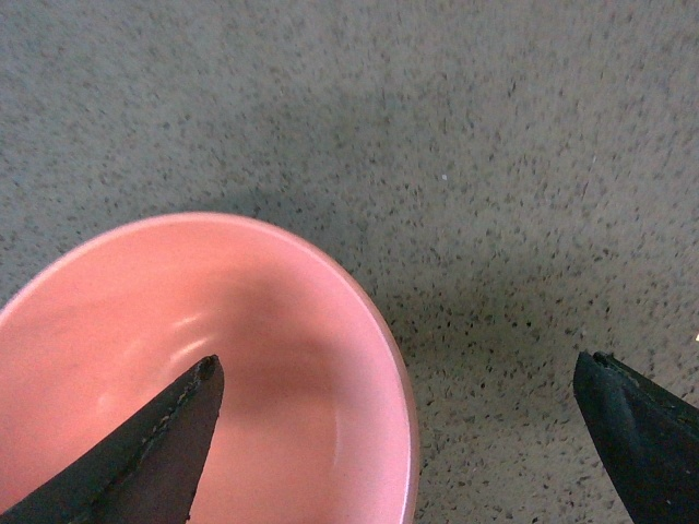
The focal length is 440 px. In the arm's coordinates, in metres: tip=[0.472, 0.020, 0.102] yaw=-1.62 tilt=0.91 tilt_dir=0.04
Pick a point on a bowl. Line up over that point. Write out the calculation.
Bowl: pixel (314, 444)
Where the gripper would land: (385, 373)
Gap right in the picture ≈ -0.029 m
Gap up in the picture ≈ -0.018 m
Picture right, in the arm's axes = (cos(yaw), sin(yaw)) = (cos(-1.62), sin(-1.62)) = (-0.049, -0.999)
Picture up, in the arm's axes = (-sin(yaw), cos(yaw)) = (0.999, -0.049)
Move = gap right × picture right + gap up × picture up = -0.029 × (-0.049, -0.999) + (-0.018) × (0.999, -0.049) = (-0.017, 0.030) m
New position = tip + move = (0.472, 0.020) + (-0.017, 0.030) = (0.455, 0.050) m
Length of the move = √((-0.017)² + 0.030²) = 0.034 m
Already lined up (within 0.02 m)? 0.034 ≥ 0.02, so no
